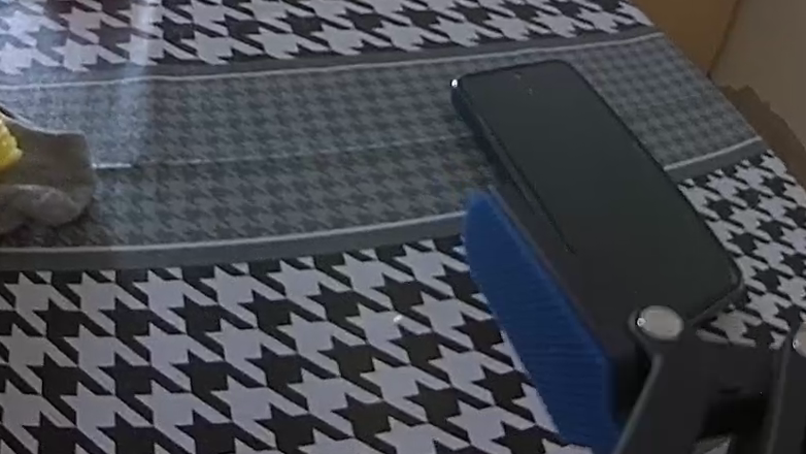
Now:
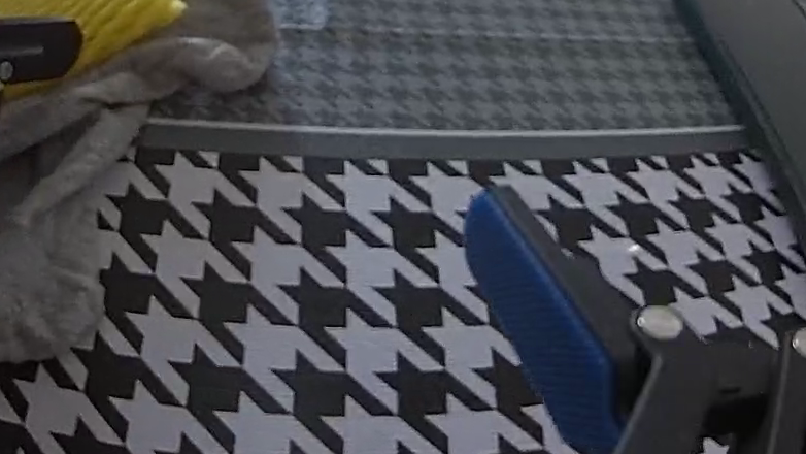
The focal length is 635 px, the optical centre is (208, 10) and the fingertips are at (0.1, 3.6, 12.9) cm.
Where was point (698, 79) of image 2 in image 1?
[473, 168]
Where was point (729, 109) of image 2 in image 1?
[500, 190]
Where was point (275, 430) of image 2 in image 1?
out of view
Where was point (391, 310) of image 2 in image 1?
[186, 379]
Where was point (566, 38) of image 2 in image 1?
[345, 151]
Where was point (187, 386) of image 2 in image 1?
[37, 442]
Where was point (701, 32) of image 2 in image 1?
[477, 126]
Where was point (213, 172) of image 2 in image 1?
[47, 286]
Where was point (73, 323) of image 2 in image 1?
out of view
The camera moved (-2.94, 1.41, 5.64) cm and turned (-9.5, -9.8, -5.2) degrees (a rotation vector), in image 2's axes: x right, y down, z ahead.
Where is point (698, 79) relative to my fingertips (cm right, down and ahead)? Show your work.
Same point in image 1: (473, 168)
Lens distortion: too large to triangulate
Depth ≈ 18.3 cm
Right of the camera ≈ 18.3 cm
Down from the camera ≈ 2.6 cm
From the fingertips = (right, down, depth) - fingertips = (18.3, 2.6, 18.3) - (0.1, 3.6, 12.9) = (18.2, -1.0, 5.4) cm
Between the fingers? no
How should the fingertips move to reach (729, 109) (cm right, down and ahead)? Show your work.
Same point in image 1: (500, 190)
Lens distortion: too large to triangulate
Depth ≈ 17.1 cm
Right of the camera ≈ 19.0 cm
Down from the camera ≈ 3.6 cm
From the fingertips = (right, down, depth) - fingertips = (19.0, 3.6, 17.1) - (0.1, 3.6, 12.9) = (18.9, 0.0, 4.2) cm
Between the fingers? no
